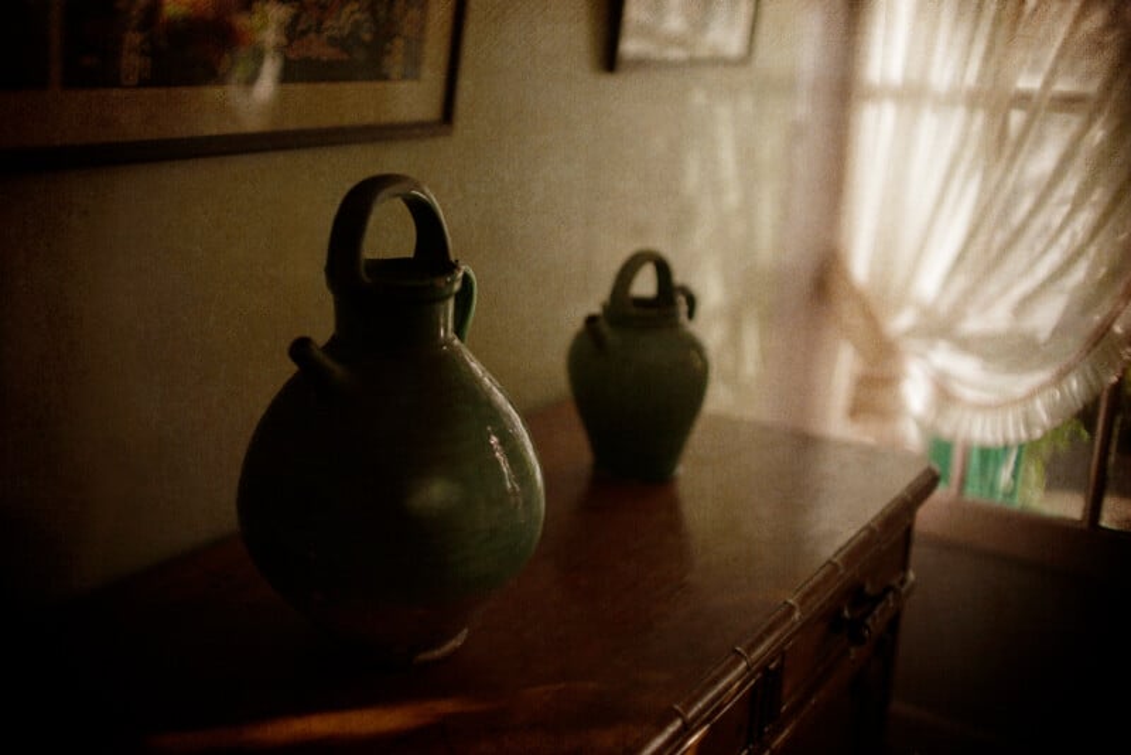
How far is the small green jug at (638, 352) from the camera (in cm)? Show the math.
Opposite edges: (644, 249), (644, 483)
True size ~ 28.1 cm
Size in the image = 483 - 249 = 234 px
Focal length ~ 1090 px
Distance = focal length * true size / size in the image = 1090 * 28.1 / 234 = 130.9 cm
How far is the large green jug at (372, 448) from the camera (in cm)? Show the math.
Opposite edges: (437, 202), (286, 602)
True size ~ 33.3 cm
Size in the image = sqrt((437 - 286)**2 + (602 - 202)**2) = 428 px
Distance = focal length * true size / size in the image = 1090 * 33.3 / 428 = 84.8 cm
